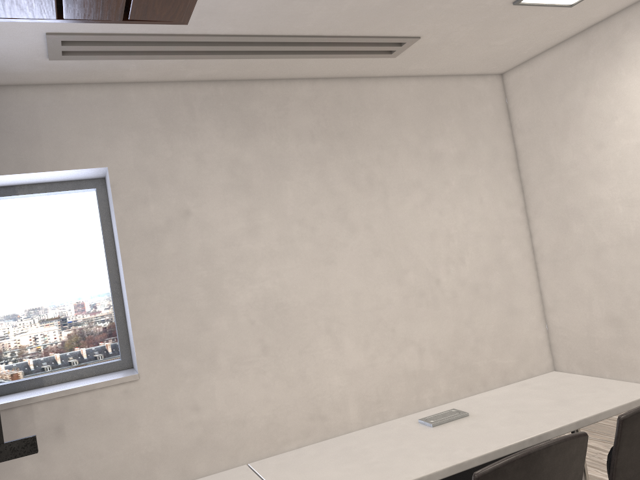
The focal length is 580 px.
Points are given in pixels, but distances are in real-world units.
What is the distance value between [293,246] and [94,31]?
2.01m

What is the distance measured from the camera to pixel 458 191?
5.07m

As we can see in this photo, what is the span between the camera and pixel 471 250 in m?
5.06

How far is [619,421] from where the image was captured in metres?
1.58

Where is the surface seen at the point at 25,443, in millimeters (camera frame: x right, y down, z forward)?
(-1549, 1068, 3043)

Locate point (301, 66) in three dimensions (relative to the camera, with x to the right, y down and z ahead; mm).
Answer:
(-141, -1296, 4299)

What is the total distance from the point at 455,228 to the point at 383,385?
149 cm

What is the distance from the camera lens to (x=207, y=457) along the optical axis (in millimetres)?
4021

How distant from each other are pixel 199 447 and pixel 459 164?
3.15m

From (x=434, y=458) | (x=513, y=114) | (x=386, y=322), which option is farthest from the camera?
(x=513, y=114)

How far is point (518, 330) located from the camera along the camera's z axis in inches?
204

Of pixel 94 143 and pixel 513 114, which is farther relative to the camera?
pixel 513 114

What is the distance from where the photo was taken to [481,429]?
6.79 feet

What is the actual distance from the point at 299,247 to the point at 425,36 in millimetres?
1796

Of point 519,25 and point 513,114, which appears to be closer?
point 519,25

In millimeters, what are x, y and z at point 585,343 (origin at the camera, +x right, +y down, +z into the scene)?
(2271, 885, 4926)

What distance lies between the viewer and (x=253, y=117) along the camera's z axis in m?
4.39

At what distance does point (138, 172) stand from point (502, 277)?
3227 millimetres

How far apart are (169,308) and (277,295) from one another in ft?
2.62

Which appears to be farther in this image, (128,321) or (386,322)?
(386,322)

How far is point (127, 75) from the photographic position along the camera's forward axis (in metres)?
3.92

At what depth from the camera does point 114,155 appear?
398 cm

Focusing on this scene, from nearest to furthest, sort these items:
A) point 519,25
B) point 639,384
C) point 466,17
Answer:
point 639,384 → point 466,17 → point 519,25
